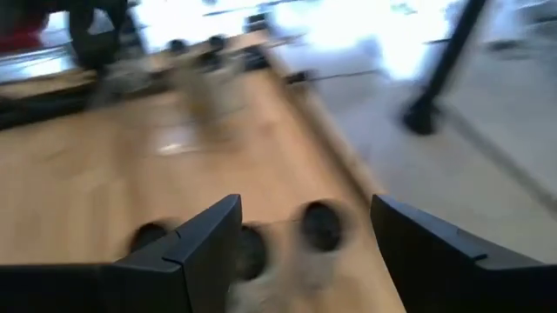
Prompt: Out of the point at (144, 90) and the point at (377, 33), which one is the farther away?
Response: point at (377, 33)

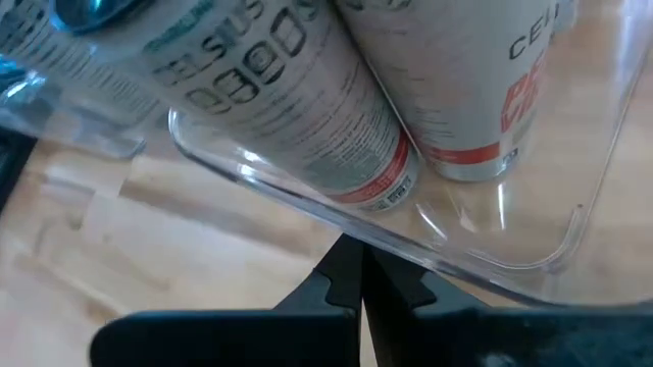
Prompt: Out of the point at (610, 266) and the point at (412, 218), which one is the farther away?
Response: point at (412, 218)

